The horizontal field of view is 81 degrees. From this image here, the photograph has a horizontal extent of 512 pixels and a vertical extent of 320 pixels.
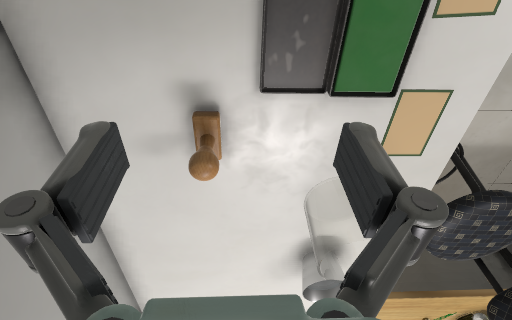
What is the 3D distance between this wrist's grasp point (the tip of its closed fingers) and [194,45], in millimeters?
191

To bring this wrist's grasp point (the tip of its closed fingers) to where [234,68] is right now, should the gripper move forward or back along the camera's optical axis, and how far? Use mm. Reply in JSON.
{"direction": "forward", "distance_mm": 169}

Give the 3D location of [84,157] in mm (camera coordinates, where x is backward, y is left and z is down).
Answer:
(-106, 61, -1)

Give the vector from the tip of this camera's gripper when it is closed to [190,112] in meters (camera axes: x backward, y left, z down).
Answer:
(-0.200, 0.063, -0.046)

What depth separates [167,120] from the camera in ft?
1.12

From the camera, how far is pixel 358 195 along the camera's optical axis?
0.377 feet

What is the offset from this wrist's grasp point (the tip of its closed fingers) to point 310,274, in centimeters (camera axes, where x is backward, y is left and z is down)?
(-35.7, -10.1, 19.7)

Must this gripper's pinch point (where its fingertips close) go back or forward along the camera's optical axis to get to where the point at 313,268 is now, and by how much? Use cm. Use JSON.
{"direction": "forward", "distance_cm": 36.1}

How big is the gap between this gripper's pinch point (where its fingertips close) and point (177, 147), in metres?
0.25

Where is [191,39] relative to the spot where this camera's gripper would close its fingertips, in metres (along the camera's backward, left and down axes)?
(-0.149, 0.051, -0.108)

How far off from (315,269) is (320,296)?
2.81 inches

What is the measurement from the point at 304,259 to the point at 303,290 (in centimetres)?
5.5

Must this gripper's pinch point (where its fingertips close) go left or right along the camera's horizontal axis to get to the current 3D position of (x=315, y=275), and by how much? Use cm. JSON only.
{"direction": "right", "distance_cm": 10.7}

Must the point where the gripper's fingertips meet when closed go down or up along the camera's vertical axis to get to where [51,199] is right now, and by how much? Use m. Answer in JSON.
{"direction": "down", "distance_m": 0.020}

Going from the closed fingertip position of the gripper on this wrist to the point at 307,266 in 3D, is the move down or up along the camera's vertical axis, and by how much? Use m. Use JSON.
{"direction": "down", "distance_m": 0.190}

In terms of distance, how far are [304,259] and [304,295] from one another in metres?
0.06

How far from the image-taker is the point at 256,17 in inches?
10.82

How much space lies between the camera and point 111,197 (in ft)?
0.39

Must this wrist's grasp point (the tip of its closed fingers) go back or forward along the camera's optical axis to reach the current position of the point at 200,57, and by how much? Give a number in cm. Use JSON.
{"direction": "forward", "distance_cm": 16.1}

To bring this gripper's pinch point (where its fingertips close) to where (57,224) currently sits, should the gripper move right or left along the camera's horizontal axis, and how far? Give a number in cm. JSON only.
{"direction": "left", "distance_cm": 4.5}
